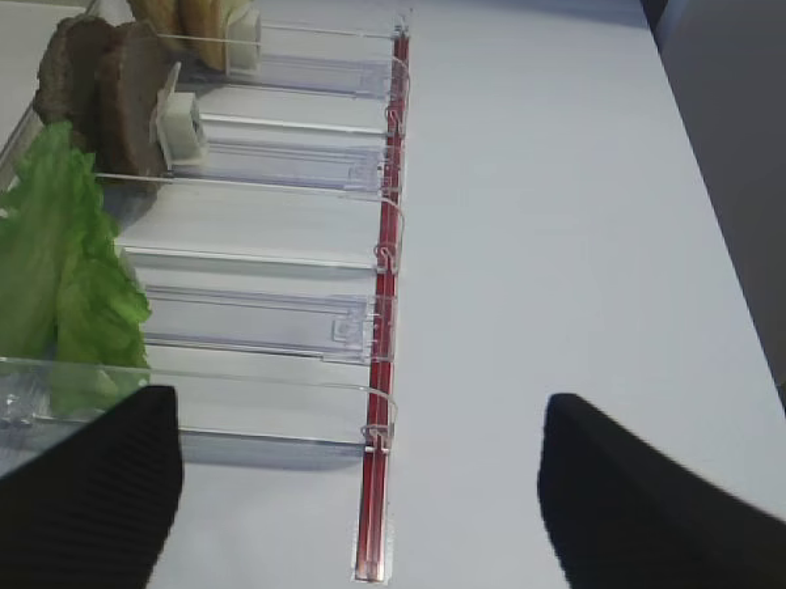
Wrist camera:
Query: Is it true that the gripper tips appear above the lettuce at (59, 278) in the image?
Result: No.
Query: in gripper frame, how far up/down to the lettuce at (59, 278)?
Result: Down 2.8cm.
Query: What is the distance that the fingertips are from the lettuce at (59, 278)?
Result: About 20.4cm.
